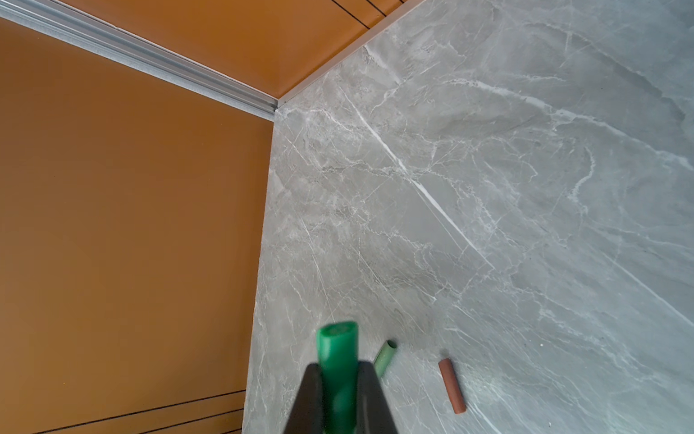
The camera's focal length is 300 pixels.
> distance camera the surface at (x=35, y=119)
19.0 in.
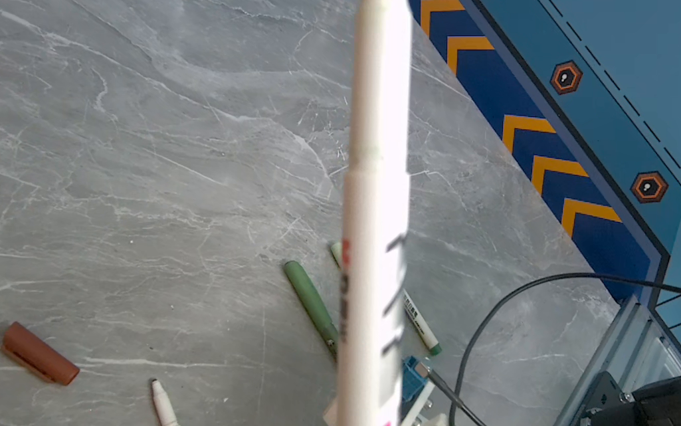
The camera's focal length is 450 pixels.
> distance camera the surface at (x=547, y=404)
17.6 in.
